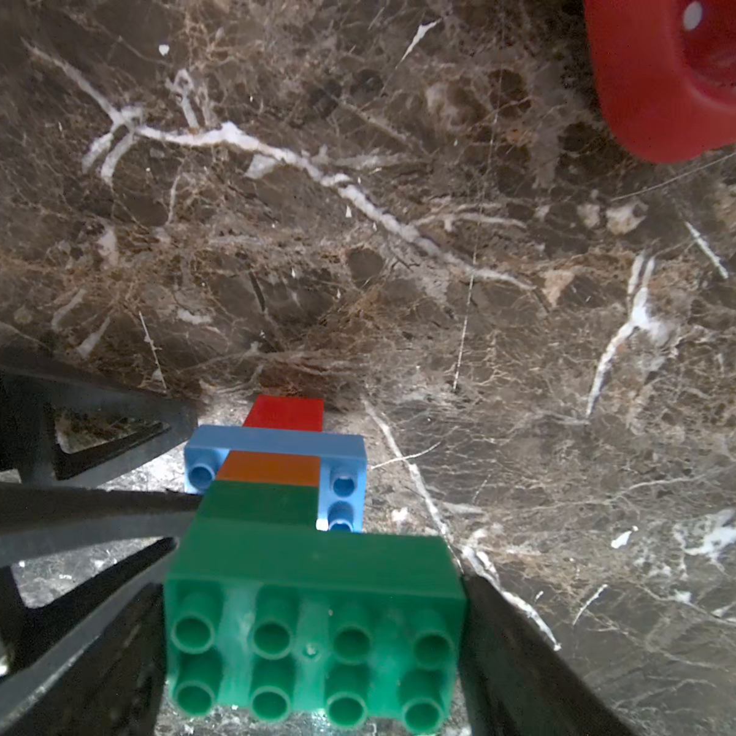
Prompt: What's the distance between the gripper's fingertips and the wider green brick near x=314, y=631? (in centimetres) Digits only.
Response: 1.0

